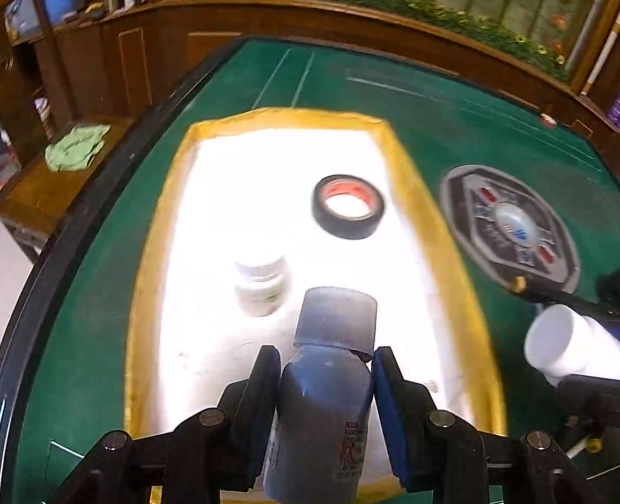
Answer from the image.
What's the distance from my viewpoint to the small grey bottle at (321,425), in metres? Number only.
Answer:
0.093
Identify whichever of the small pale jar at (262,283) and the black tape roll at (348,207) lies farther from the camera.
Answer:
black tape roll
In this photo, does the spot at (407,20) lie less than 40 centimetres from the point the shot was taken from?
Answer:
No
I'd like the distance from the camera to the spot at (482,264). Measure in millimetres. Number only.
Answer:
261
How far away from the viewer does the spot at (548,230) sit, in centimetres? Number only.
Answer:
30.8
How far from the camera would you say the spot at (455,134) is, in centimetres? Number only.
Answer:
39.8
